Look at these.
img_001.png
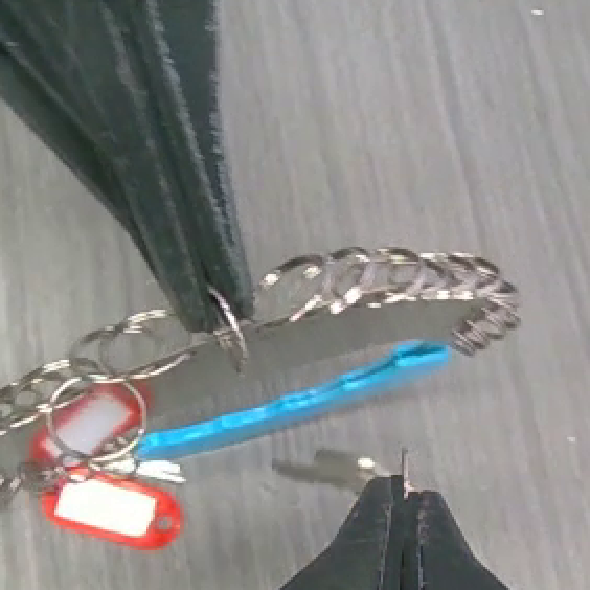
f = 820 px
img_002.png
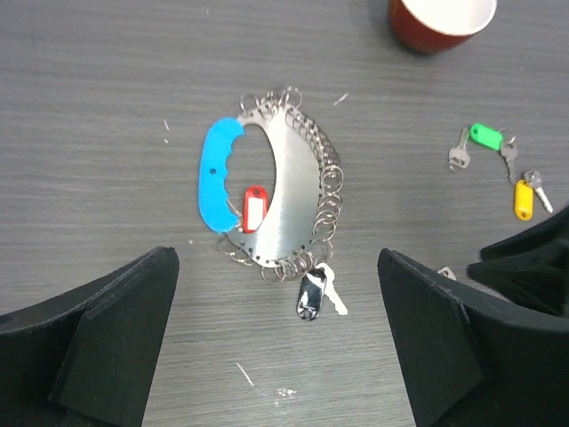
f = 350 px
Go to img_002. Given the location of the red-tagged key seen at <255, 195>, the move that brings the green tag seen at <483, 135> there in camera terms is 25.5 centimeters left, 7.2 centimeters down and 6.3 centimeters back.
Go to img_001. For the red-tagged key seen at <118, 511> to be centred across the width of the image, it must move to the right.
